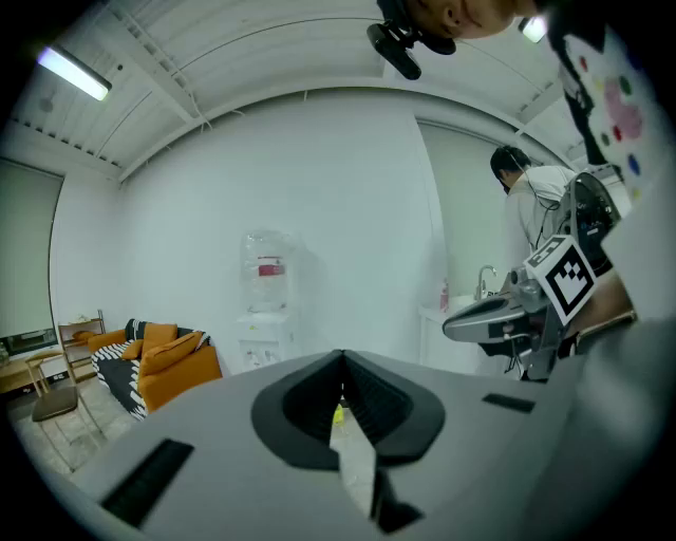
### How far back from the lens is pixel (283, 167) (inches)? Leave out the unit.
41.0

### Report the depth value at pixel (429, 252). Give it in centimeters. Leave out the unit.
101.3

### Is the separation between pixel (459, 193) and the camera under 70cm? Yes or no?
No.

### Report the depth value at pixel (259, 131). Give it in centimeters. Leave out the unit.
105.8

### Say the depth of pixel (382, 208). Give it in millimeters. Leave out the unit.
1022

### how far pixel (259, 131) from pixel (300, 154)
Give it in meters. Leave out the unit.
0.547

